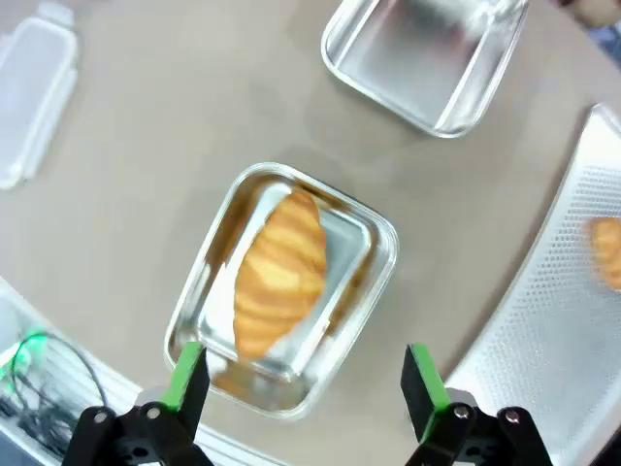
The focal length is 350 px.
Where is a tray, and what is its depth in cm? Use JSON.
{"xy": [277, 383], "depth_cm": 28.9}
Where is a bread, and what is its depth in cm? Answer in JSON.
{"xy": [281, 276], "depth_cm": 25.3}
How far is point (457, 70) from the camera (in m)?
0.259
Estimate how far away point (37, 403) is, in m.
0.458
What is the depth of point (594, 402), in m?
0.331
